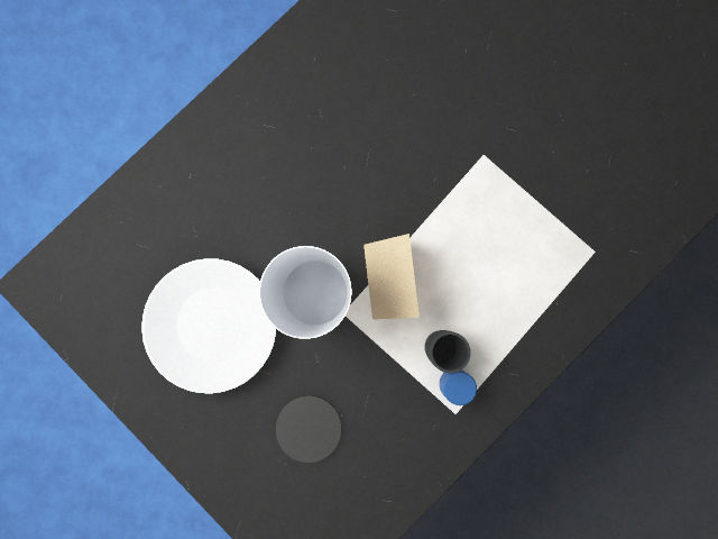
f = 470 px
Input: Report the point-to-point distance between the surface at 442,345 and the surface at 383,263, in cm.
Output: 14.1 centimetres
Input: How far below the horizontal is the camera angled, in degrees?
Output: 87°
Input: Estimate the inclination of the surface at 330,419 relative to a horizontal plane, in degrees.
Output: 0°
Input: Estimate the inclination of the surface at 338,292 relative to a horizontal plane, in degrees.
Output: 0°
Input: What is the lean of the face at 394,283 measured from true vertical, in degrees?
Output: 38°
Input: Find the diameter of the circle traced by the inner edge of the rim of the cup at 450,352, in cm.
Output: 4.4 centimetres
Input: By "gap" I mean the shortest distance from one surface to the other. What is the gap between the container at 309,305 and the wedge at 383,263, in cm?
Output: 2.9 centimetres
